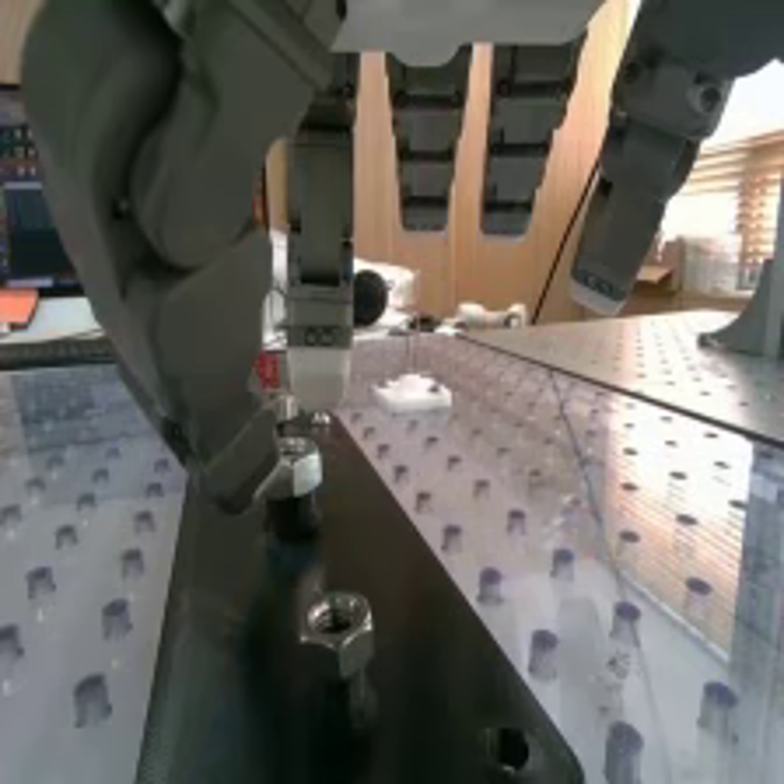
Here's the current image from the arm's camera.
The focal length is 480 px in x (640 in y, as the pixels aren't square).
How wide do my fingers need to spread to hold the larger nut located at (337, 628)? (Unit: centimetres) 1.2 centimetres
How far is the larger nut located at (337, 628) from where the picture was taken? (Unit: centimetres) 9.0 centimetres
